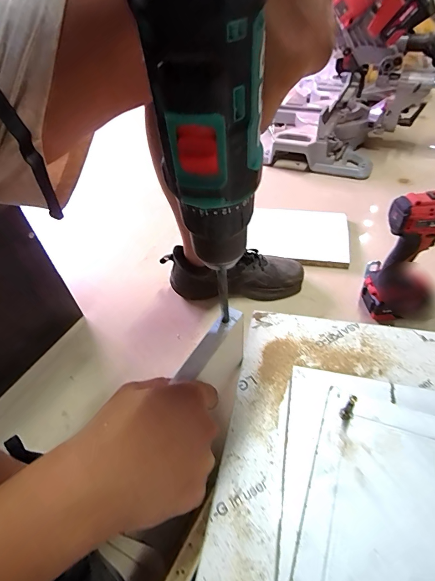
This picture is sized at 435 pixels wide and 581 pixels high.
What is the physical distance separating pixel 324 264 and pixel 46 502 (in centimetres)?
71.1

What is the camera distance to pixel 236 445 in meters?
0.33

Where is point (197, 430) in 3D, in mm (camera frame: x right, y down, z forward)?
(-14, 100, 241)

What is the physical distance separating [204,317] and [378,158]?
32.46 inches

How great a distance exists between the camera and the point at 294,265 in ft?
2.38

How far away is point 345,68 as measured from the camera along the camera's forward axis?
111.6cm

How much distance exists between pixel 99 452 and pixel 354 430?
0.21 m

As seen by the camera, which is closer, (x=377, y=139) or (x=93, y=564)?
(x=93, y=564)

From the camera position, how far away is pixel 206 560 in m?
0.27

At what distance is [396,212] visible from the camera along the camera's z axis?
527mm

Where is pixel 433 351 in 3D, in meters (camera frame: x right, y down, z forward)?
(0.243, 0.069, 0.377)

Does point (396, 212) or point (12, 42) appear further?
point (396, 212)

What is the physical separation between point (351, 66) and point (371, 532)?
1.29 metres

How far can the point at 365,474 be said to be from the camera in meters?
0.27

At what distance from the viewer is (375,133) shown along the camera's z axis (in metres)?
1.11

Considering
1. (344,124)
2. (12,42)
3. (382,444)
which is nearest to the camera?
(382,444)

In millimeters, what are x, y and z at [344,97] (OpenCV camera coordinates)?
(447, -677, 1181)

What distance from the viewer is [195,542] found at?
292 mm

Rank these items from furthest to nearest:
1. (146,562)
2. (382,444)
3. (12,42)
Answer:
(146,562)
(12,42)
(382,444)

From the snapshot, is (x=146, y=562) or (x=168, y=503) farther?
(x=146, y=562)

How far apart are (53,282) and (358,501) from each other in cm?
60.5

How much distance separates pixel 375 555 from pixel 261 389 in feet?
0.54

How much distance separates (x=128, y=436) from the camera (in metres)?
0.22
